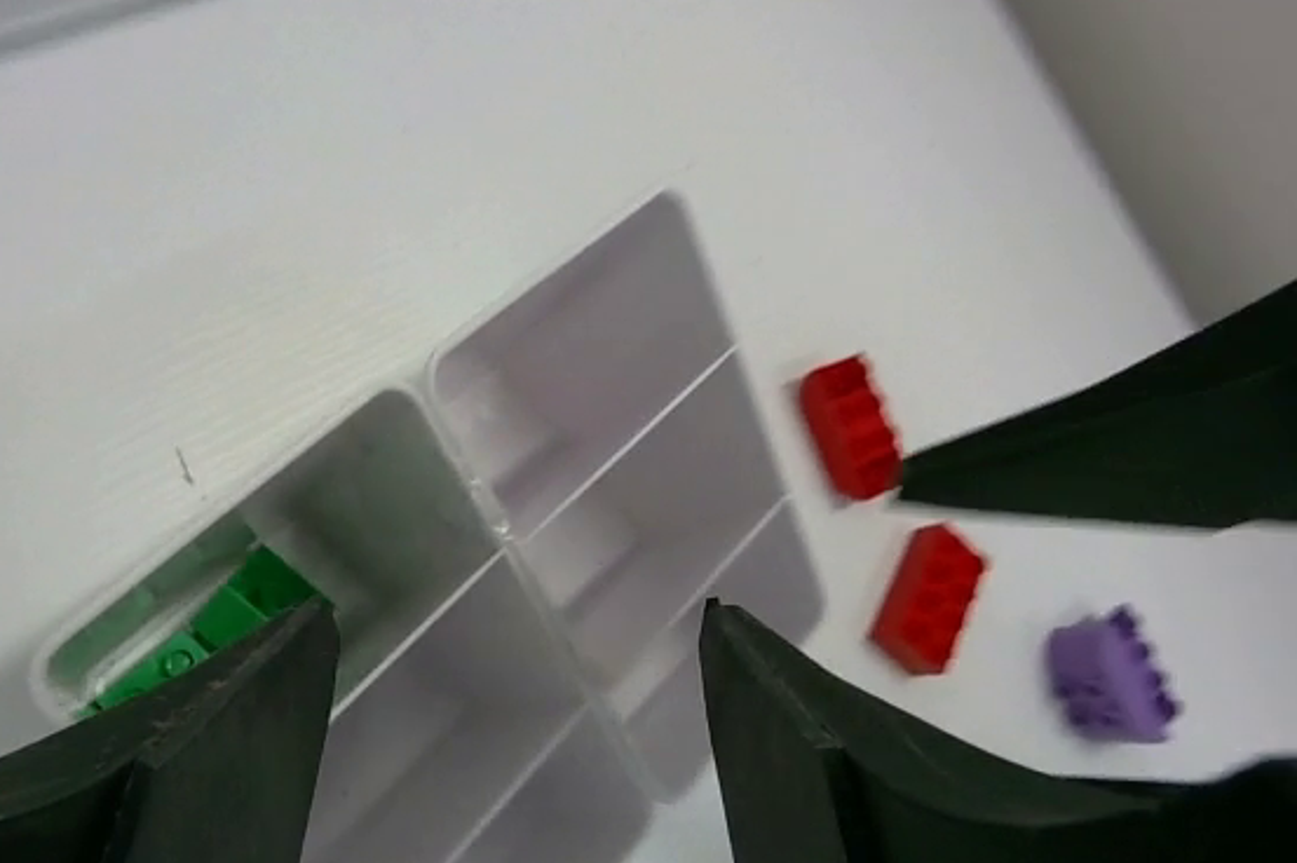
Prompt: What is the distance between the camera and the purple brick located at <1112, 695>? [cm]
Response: 43.1 cm

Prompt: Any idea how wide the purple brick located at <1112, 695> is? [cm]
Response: 4.7 cm

